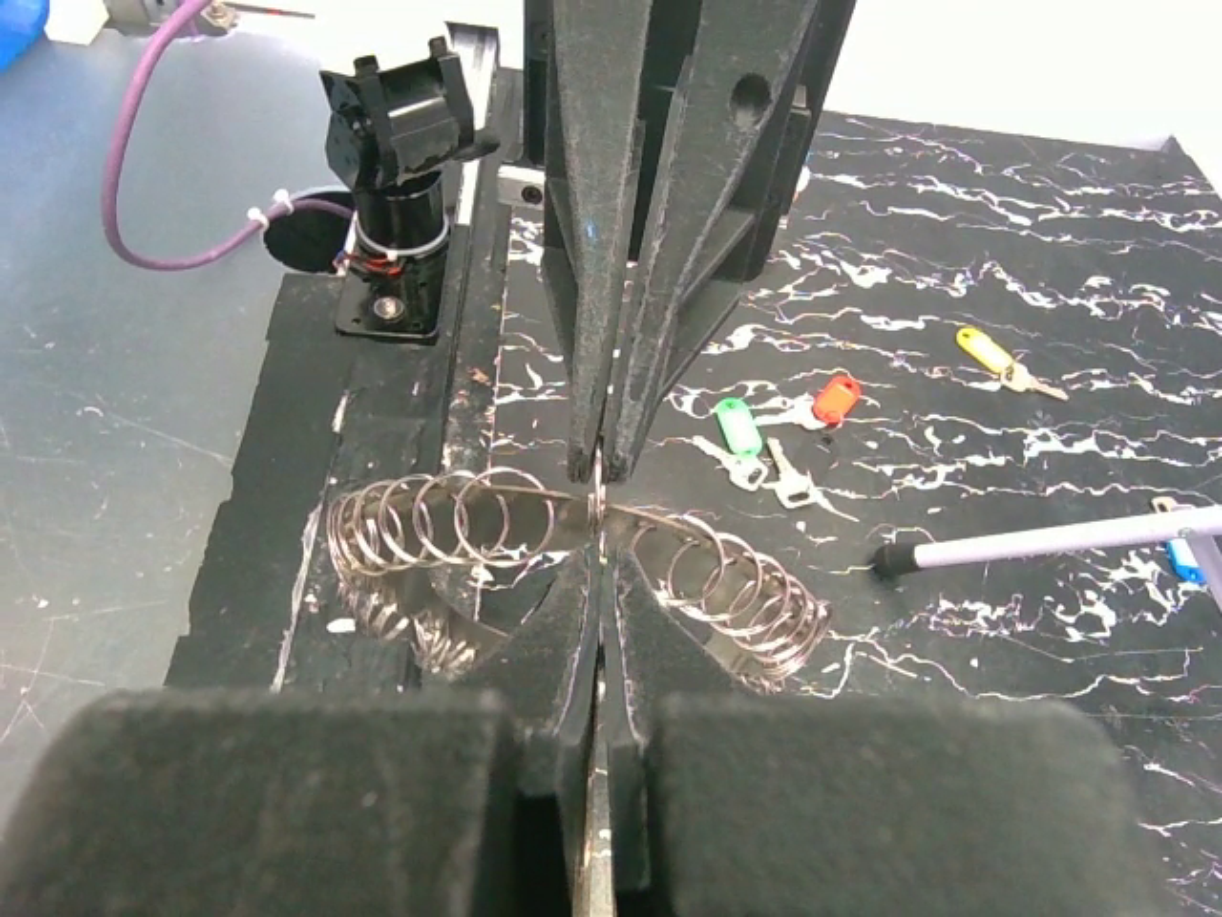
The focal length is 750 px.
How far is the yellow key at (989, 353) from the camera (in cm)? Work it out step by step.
Physical size ≈ 4.5 cm
Edge pixels: (961, 331), (1007, 368)
Apparent size = √((1007 − 961)² + (368 − 331)²) = 59 px
Distance = focal length × physical size / apparent size = 750 × 4.5 / 59 = 57.2 cm
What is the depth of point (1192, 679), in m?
0.447
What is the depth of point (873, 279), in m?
0.609
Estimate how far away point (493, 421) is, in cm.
48.7
